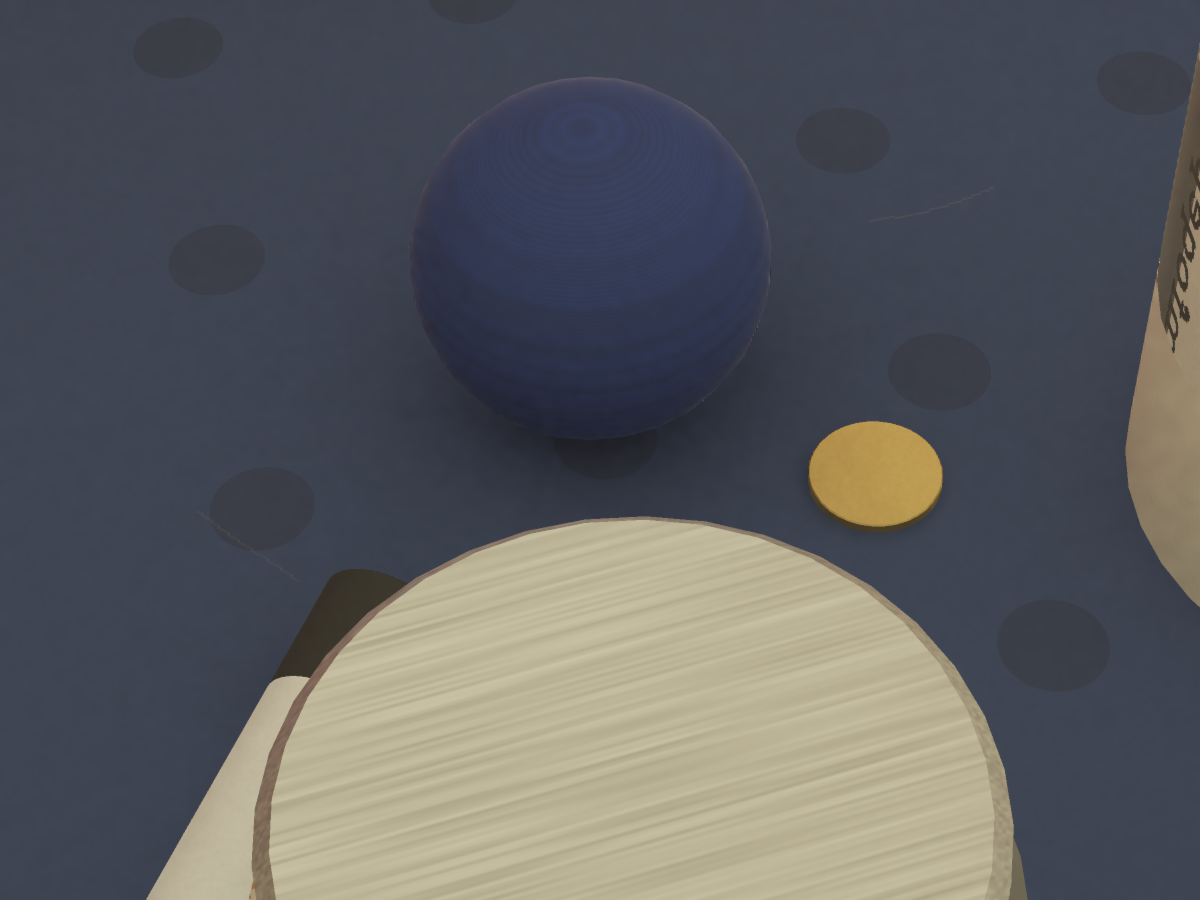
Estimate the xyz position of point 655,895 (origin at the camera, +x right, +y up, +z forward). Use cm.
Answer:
(0.5, -4.3, 24.3)

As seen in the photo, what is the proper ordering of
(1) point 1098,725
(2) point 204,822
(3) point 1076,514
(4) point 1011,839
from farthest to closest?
(3) point 1076,514 > (1) point 1098,725 > (2) point 204,822 > (4) point 1011,839

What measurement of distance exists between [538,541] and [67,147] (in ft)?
0.728

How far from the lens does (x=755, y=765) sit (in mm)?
252

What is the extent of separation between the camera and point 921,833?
0.246 metres

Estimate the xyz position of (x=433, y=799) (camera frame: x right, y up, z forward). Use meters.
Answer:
(-0.016, -0.034, 0.251)

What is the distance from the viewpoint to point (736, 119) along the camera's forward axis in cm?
46.0

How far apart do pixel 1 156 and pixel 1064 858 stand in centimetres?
23.0

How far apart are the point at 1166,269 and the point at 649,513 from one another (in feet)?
0.295

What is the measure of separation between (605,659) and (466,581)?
1.8 cm

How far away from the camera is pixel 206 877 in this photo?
13.46 inches

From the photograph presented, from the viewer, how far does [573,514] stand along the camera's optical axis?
1.328ft

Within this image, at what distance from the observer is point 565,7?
481mm

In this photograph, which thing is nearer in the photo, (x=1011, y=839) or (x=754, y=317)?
(x=1011, y=839)

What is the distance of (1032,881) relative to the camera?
36.0cm

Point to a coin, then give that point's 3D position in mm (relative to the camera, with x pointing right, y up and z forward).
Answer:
(875, 477), at (44, -4, 404)

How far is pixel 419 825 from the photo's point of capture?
0.816 feet

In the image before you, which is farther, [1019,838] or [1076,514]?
[1076,514]
